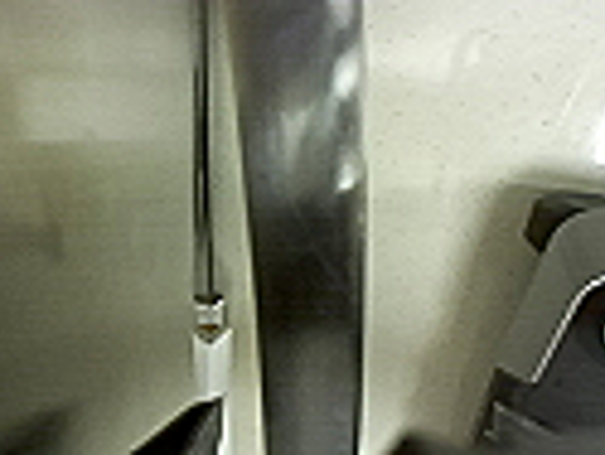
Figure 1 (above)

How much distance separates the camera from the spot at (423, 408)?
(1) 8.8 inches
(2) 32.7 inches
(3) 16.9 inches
(2) 32.7 inches
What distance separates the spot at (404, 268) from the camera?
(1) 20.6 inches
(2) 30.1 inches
(2) 30.1 inches
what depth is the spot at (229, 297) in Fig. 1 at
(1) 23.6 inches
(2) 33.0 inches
(2) 33.0 inches
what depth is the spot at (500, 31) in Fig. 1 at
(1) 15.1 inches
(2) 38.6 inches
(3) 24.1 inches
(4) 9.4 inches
(3) 24.1 inches
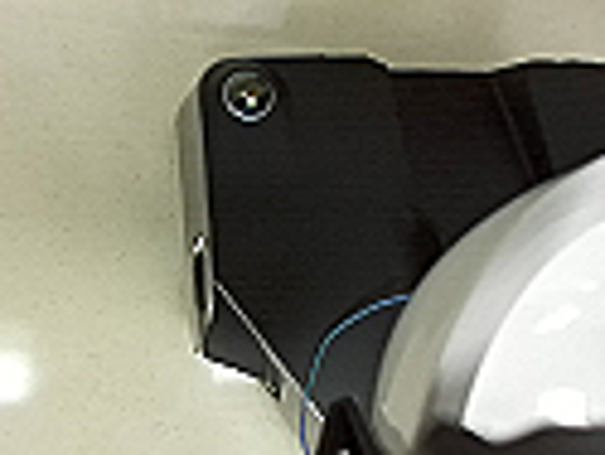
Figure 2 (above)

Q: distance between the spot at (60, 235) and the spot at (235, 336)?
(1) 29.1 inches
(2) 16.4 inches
(2) 16.4 inches
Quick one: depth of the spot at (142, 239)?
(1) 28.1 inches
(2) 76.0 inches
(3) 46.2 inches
(1) 28.1 inches
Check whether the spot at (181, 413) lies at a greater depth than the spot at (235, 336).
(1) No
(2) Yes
(2) Yes
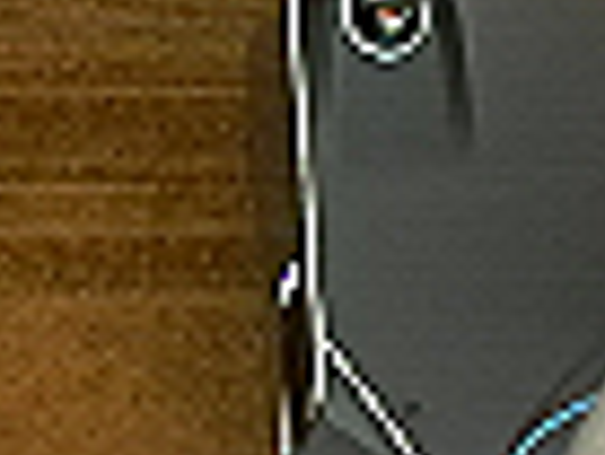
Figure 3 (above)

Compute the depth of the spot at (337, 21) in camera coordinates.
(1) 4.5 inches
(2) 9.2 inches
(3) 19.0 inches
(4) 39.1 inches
(3) 19.0 inches
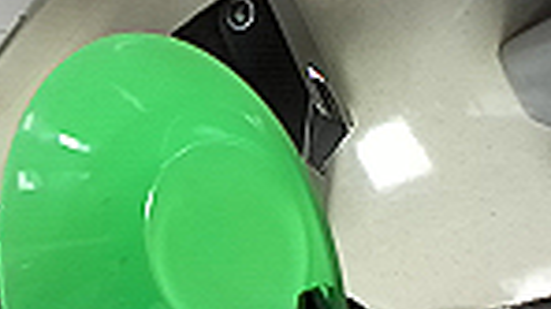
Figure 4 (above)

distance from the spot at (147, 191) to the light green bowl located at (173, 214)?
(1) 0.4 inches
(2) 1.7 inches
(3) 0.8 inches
(3) 0.8 inches
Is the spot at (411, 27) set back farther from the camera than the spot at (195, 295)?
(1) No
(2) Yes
(2) Yes
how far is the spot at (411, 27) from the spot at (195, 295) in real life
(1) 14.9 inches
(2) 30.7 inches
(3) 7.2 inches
(2) 30.7 inches
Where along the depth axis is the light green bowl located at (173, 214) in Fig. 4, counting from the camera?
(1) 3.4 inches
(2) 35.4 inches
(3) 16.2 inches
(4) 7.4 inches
(4) 7.4 inches
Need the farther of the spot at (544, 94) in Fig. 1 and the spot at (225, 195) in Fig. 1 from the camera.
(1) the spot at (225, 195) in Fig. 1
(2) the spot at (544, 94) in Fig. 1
(1) the spot at (225, 195) in Fig. 1
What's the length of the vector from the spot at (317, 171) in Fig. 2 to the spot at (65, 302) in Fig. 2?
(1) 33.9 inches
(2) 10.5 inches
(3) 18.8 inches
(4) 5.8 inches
(3) 18.8 inches
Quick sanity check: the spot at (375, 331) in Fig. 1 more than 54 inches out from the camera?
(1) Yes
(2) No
(2) No
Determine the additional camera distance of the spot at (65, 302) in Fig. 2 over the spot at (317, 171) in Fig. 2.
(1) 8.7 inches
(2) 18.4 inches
(1) 8.7 inches
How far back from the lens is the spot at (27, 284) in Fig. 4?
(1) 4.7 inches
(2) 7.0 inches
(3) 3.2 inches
(2) 7.0 inches
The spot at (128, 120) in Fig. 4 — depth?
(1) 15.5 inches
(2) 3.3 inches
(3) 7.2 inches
(3) 7.2 inches
